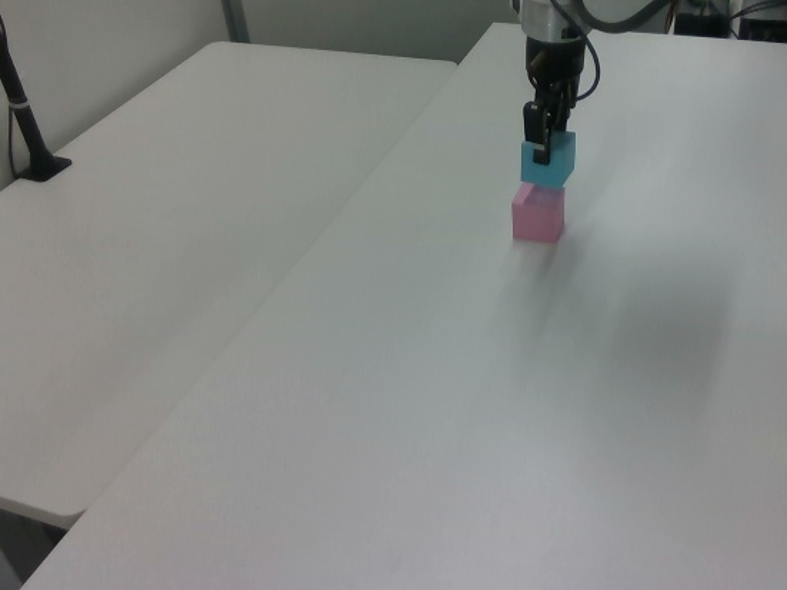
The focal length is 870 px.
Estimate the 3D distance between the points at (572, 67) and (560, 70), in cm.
1.5
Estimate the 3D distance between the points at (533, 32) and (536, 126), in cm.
11.9
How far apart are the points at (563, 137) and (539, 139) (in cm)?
9.5
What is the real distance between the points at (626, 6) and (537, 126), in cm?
23.4
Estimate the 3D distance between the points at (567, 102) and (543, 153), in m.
0.077
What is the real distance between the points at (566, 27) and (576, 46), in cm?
3.8
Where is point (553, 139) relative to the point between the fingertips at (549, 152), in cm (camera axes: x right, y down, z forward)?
0.8, -2.0, 1.9
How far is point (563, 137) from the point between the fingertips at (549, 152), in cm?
3.1
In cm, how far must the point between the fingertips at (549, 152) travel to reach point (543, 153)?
4.5
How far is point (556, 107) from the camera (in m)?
1.128
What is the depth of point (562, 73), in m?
1.089
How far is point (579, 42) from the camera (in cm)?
108.5
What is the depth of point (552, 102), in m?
1.119
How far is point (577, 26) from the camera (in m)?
1.049
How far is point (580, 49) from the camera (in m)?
1.083
